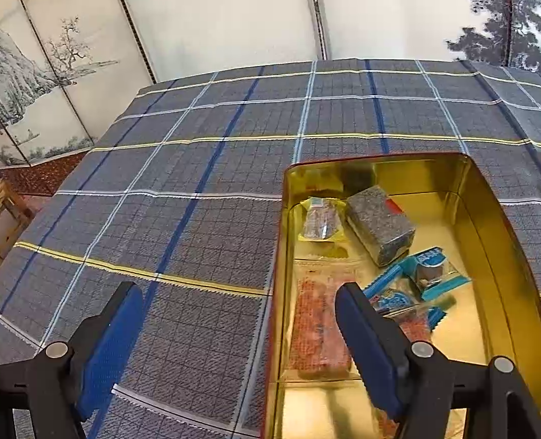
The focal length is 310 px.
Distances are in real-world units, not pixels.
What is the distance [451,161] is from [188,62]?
725mm

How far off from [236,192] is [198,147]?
0.117 meters

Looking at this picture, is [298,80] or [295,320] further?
[298,80]

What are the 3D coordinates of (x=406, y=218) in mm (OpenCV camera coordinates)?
(105, 0, 228)

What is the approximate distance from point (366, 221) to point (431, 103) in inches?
10.82

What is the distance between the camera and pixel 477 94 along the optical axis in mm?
388

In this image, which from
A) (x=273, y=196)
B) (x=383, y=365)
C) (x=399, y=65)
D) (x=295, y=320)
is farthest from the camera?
(x=399, y=65)

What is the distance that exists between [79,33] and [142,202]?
80.5 centimetres

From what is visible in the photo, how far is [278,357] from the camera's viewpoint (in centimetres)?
17.4

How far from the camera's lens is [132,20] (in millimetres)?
651

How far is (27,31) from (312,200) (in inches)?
47.23

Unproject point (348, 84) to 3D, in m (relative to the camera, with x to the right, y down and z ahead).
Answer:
(0.129, -0.214, 0.458)

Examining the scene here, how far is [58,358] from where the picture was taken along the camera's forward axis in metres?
0.061

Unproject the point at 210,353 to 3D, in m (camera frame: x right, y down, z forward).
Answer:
(-0.042, 0.097, 0.209)

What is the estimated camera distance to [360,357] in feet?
0.285

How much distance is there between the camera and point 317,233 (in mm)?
246

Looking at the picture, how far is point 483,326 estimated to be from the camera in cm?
18.3

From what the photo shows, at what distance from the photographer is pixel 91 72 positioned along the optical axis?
82.8 centimetres

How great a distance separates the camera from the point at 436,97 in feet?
1.291

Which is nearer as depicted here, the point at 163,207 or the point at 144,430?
the point at 144,430

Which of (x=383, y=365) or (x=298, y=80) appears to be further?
(x=298, y=80)

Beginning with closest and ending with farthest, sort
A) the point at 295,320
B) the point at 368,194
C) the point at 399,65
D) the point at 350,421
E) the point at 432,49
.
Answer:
the point at 350,421
the point at 295,320
the point at 368,194
the point at 399,65
the point at 432,49

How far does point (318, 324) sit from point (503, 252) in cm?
15.0
